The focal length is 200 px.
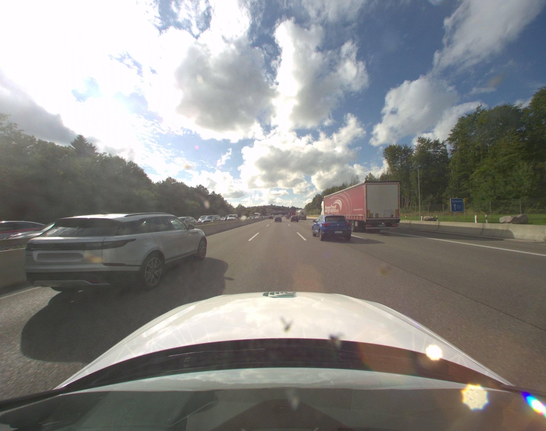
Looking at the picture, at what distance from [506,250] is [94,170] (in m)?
56.7

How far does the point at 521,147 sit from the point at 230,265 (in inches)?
2424

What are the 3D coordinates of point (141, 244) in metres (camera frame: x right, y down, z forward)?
(-2.68, 0.60, 4.06)

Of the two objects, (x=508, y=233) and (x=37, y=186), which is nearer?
(x=508, y=233)

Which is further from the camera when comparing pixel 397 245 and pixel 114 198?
pixel 114 198

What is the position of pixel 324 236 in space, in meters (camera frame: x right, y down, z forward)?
(2.55, 1.15, 10.99)

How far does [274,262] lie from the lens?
6563 millimetres

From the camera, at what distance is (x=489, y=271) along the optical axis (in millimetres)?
5196

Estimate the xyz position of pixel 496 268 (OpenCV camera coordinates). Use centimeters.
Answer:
(585, 142, 544)

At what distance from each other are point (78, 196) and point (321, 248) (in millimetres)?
44357

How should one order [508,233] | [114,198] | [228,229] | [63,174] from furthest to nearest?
[114,198] → [63,174] → [228,229] → [508,233]

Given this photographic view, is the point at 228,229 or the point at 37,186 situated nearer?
the point at 228,229

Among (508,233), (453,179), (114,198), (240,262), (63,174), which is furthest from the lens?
(453,179)

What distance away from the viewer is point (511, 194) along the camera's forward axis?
3248cm

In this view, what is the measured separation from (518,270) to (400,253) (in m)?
2.88

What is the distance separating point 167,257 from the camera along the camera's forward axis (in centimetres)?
493

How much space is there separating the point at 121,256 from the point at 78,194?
4413cm

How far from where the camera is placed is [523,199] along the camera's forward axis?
31.1 m

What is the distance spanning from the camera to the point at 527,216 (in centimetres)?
2567

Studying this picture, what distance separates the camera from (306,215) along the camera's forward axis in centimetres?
6677

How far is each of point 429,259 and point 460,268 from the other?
124 centimetres

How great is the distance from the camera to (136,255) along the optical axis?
389 cm

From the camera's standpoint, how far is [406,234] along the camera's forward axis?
14638mm
